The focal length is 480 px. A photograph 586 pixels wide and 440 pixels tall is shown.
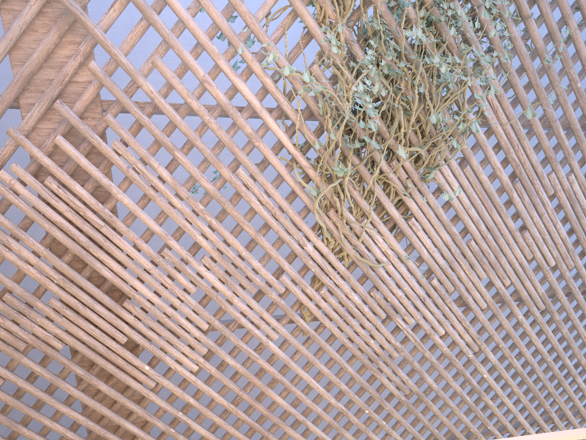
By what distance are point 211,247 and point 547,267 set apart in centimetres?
166

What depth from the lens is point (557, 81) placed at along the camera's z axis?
238 centimetres

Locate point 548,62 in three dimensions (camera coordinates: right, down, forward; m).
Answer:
(1.02, -0.58, 2.31)

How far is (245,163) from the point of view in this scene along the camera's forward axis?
193 cm

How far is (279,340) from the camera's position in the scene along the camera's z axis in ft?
11.5

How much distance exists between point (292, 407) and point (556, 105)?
1.77 metres

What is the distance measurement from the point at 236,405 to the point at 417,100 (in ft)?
4.51

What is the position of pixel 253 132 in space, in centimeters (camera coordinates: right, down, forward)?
(-14, -28, 194)

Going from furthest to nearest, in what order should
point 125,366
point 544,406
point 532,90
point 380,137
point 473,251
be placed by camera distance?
point 532,90, point 544,406, point 473,251, point 380,137, point 125,366

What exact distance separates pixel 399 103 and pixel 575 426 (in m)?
2.11

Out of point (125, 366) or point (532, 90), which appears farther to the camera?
point (532, 90)

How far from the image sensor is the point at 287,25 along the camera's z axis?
200 centimetres

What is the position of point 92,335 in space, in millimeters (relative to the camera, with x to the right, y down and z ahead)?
(-743, 401, 1749)

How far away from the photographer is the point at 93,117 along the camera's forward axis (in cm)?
184

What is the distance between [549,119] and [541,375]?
122 cm

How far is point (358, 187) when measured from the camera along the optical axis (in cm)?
217

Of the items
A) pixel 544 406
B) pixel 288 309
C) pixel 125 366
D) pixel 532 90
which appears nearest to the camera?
pixel 125 366

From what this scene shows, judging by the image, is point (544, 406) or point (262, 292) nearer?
point (262, 292)

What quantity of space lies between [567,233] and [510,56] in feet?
2.97

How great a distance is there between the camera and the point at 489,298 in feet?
7.70

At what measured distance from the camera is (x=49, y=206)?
179 cm

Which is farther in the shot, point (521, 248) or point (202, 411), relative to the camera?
point (521, 248)

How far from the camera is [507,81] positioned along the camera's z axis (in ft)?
7.80
